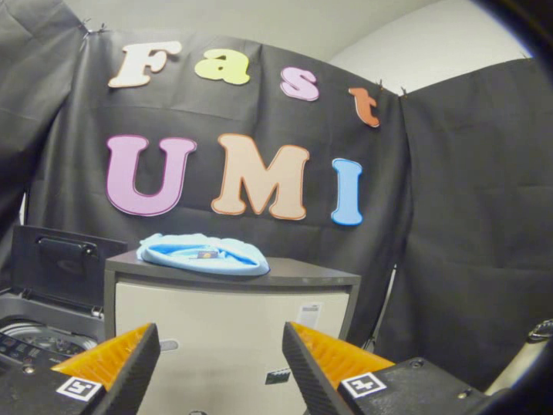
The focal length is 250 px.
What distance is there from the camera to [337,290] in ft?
1.177

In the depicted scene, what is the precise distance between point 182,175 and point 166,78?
1.468 ft

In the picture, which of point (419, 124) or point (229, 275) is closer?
point (229, 275)

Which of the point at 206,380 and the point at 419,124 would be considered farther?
the point at 419,124

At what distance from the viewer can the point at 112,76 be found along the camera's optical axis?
0.682 metres

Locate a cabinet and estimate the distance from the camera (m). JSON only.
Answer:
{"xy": [220, 367], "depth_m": 0.275}

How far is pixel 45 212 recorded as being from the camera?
1.817ft

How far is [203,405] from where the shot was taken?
0.838 feet

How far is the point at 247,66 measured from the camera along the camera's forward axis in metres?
0.876

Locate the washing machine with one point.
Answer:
[24,333]

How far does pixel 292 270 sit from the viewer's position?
0.399 m

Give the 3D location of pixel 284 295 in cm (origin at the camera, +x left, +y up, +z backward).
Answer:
(-1.5, -13.3, -32.1)

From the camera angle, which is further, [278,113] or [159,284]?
[278,113]

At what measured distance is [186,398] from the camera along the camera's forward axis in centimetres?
24.8

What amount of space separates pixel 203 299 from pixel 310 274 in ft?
0.550

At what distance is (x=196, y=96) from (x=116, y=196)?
48.0 centimetres

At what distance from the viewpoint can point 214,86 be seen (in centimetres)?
81.3

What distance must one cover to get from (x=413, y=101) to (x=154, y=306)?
1.449 m

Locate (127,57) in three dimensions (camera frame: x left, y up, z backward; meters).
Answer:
(0.536, 0.705, -0.698)
